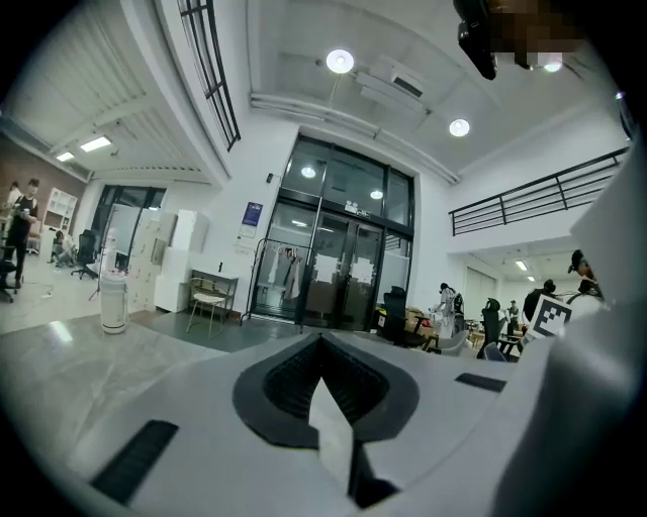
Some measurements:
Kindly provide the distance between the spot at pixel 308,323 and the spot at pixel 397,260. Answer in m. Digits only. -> 2.49
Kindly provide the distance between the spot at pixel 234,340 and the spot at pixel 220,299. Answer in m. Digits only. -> 0.57
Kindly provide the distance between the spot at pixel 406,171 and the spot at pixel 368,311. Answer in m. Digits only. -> 3.80
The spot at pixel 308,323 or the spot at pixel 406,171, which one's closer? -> spot at pixel 308,323
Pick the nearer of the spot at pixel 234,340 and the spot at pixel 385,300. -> spot at pixel 234,340
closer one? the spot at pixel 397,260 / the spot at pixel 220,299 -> spot at pixel 220,299
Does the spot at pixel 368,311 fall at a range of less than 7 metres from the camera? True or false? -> True.
